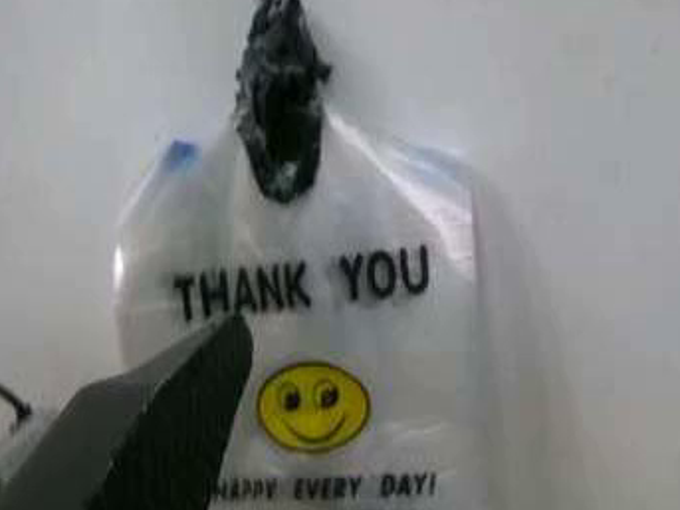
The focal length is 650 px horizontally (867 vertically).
Depth estimate for the spot at pixel [197, 40], please.
=> It's roughly 24.3 in from the lens.
From where the camera stands, is the spot at pixel [558, 332] or the spot at pixel [201, 391] closer?
=> That would be the spot at pixel [201, 391].
does the spot at pixel [50, 483] exceed 2.5 in in distance from the camera
(Y/N)
=> Y
Need depth of the spot at pixel [377, 92] from the camera.
=> Close to 22.7 in.
